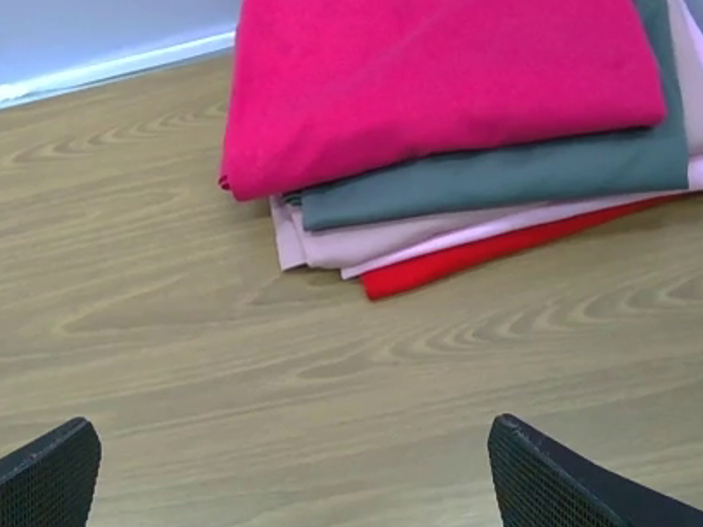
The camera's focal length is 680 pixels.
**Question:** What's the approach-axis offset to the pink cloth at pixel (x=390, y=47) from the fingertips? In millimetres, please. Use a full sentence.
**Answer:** The gripper's remaining advance to be level with the pink cloth at pixel (x=390, y=47) is 324 millimetres.

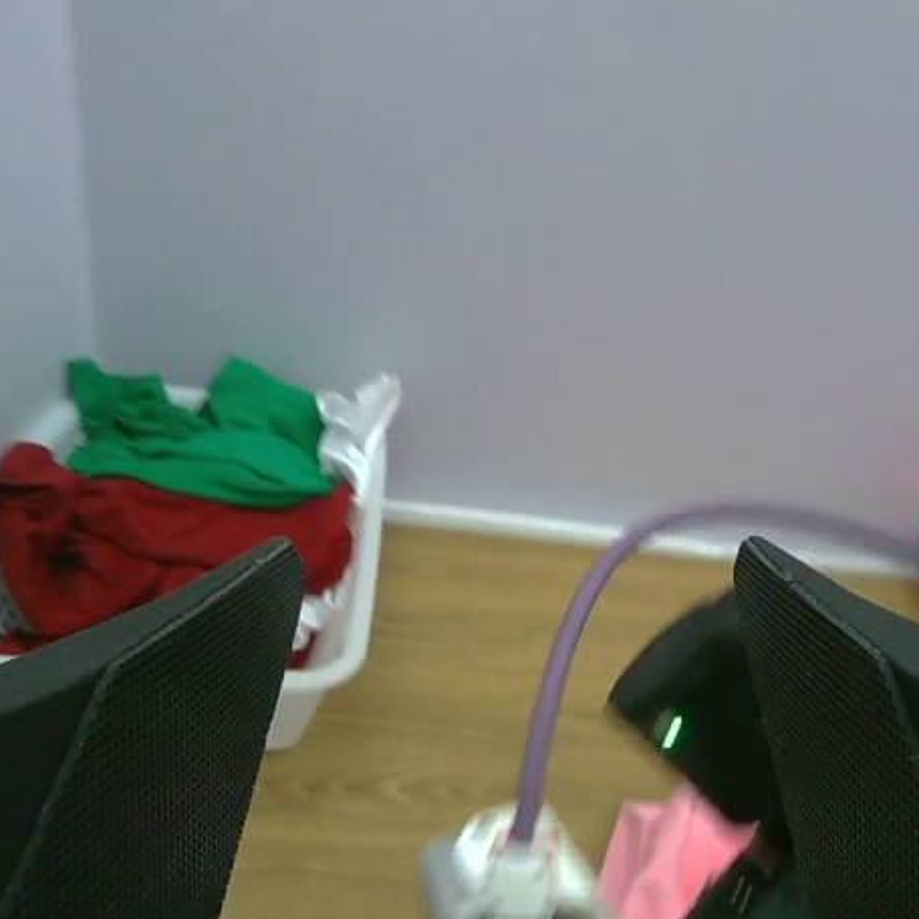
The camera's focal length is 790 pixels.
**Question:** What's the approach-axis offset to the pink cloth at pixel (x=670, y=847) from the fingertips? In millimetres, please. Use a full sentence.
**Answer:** The gripper's remaining advance to be level with the pink cloth at pixel (x=670, y=847) is 54 millimetres.

